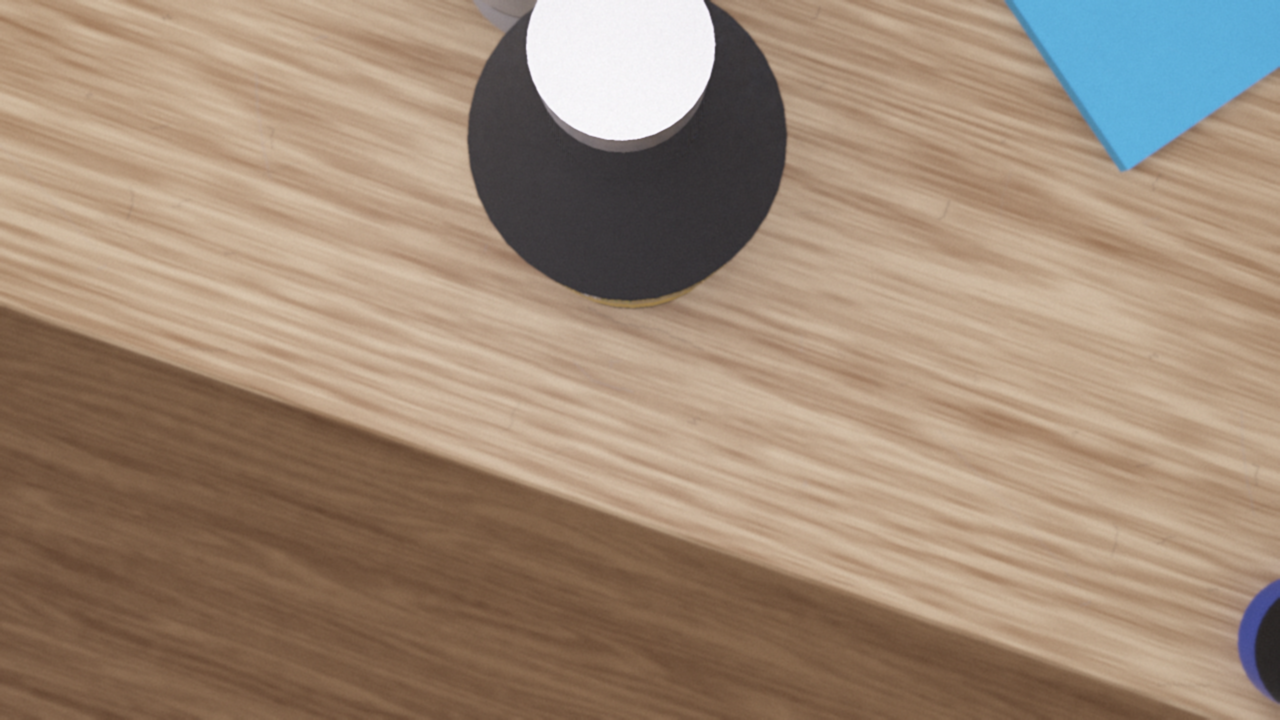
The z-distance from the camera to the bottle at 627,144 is 24.6 cm.
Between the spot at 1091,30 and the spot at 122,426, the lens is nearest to the spot at 1091,30.
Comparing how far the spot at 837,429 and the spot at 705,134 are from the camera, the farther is the spot at 837,429.
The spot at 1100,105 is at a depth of 53.1 cm.
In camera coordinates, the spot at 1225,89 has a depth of 53.0 cm.
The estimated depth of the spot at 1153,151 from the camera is 53.1 cm.
